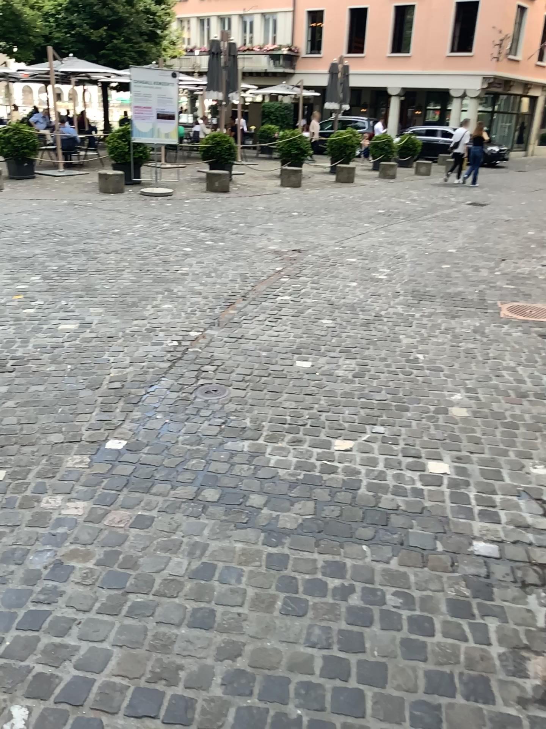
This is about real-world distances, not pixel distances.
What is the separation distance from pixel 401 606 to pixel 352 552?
30 cm

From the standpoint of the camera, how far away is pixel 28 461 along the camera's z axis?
9.23 ft

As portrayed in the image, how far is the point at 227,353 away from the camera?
4227 mm

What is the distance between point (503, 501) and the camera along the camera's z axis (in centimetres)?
258

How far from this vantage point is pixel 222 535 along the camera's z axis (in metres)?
2.34

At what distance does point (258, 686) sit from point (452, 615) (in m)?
0.68

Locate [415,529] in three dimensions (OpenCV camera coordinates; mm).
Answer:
(568, 686, 2395)

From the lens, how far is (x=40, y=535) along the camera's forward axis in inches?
90.4

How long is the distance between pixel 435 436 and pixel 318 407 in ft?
2.19

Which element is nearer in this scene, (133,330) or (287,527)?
(287,527)

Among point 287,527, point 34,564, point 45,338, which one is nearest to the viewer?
point 34,564

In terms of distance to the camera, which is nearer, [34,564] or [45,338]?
[34,564]

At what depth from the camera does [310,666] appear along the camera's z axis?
1.75 m

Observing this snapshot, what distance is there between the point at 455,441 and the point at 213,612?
167cm

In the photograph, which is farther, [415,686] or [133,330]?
[133,330]

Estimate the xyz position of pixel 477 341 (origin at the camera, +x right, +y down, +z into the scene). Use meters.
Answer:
(1.57, -0.11, 4.61)

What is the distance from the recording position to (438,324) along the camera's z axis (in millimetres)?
4910

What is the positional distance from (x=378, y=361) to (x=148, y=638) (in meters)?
2.70

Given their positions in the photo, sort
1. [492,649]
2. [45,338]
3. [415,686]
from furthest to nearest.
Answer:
[45,338] → [492,649] → [415,686]

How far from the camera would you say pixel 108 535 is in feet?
7.57

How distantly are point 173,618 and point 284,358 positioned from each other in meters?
2.41

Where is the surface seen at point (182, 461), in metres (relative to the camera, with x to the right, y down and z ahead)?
(-0.43, 0.50, 2.86)

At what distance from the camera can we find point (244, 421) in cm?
327
